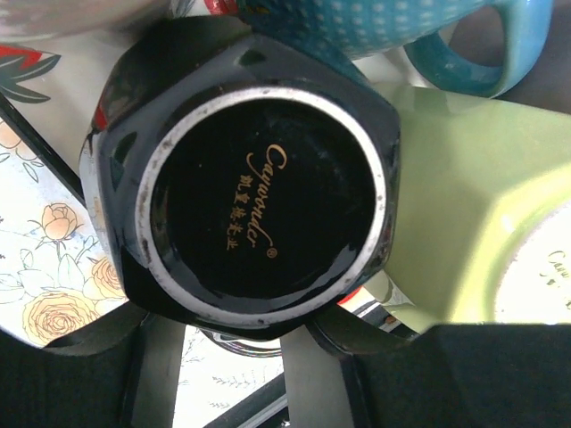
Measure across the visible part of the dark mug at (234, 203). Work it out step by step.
True size: about 5.5 cm
Opposite edges: (193, 324), (289, 45)
Apparent size = sqrt((289 - 193)^2 + (324 - 45)^2) = 295 px
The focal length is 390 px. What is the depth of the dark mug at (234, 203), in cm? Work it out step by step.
Distance = focal length * true size / apparent size = 390 * 5.5 / 295 = 7.3 cm
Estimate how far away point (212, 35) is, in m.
0.07
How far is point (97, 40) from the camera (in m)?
0.15
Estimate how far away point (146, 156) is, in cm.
6.3
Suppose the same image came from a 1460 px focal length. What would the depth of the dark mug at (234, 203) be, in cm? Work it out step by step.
Distance = focal length * true size / apparent size = 1460 * 5.5 / 295 = 27.2 cm
